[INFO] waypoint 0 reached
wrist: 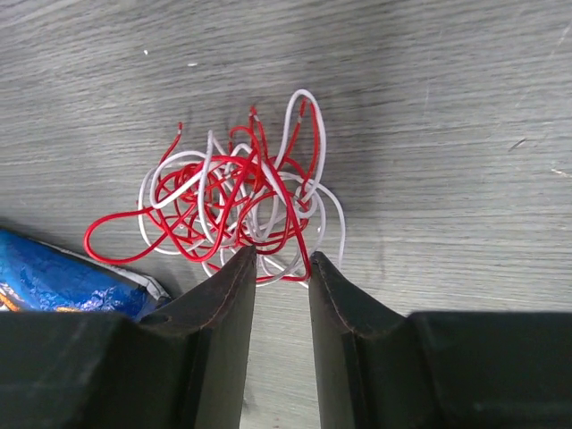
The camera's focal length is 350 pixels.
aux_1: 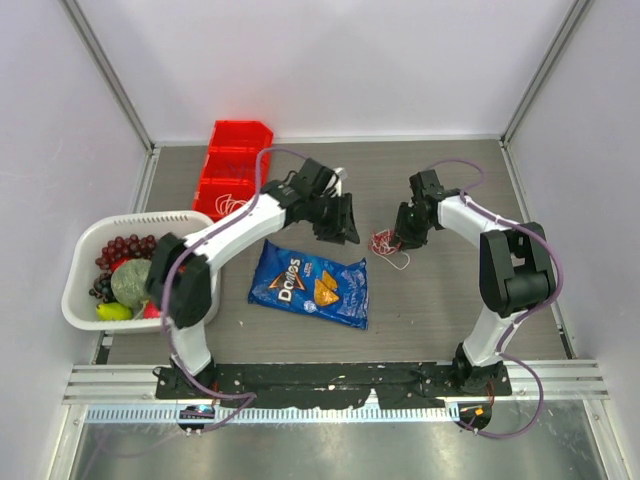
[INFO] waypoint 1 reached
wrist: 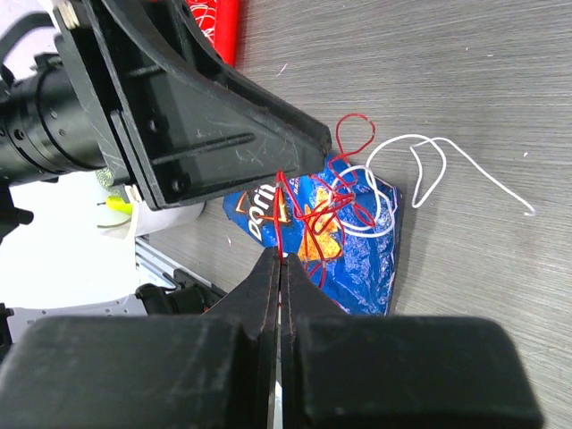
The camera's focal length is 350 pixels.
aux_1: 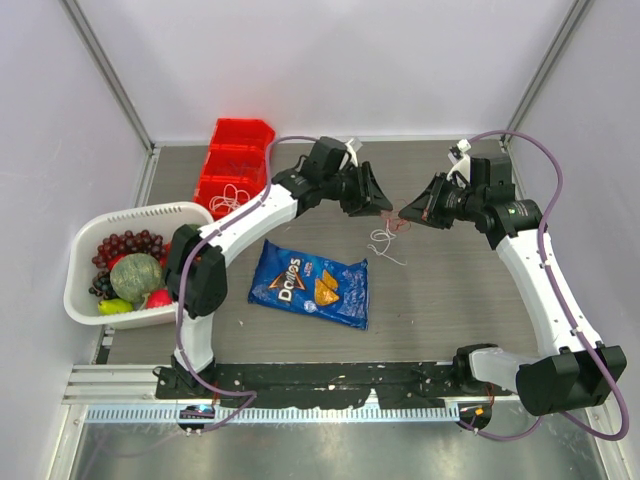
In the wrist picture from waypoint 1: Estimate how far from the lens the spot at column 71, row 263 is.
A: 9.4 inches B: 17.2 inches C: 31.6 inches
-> C: 31.6 inches
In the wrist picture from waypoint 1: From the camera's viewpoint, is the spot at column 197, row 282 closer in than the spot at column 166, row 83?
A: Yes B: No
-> B: No
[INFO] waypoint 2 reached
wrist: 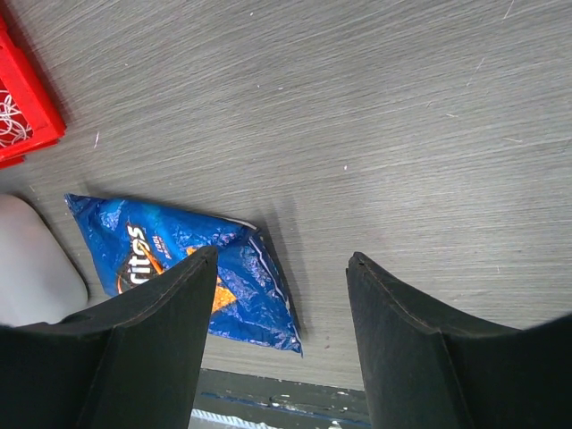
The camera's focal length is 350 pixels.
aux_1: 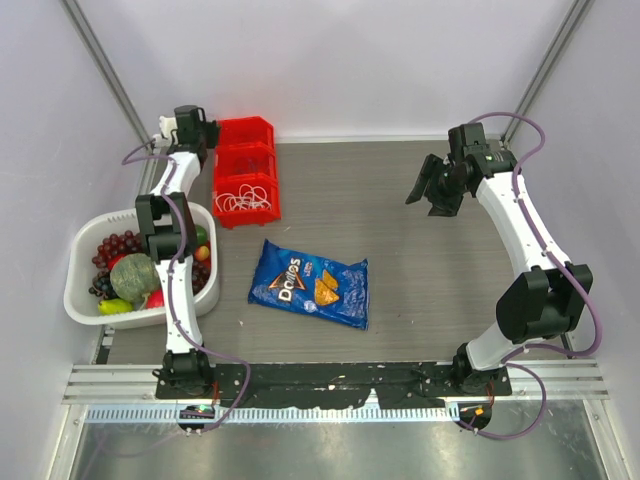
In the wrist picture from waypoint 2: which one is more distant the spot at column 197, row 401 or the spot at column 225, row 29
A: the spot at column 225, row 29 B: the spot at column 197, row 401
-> B: the spot at column 197, row 401
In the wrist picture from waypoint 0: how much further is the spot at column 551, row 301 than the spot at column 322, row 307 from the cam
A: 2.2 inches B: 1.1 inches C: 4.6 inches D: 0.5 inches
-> A: 2.2 inches
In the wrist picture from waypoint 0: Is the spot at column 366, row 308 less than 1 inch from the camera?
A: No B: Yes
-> A: No
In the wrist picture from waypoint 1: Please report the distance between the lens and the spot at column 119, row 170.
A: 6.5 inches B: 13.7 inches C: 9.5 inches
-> A: 6.5 inches
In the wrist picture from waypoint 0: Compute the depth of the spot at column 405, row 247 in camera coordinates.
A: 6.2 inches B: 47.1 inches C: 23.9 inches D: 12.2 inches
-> A: 6.2 inches
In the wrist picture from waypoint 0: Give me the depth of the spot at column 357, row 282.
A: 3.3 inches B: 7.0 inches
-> B: 7.0 inches
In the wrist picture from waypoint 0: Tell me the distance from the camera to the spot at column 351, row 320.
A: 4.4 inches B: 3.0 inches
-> B: 3.0 inches
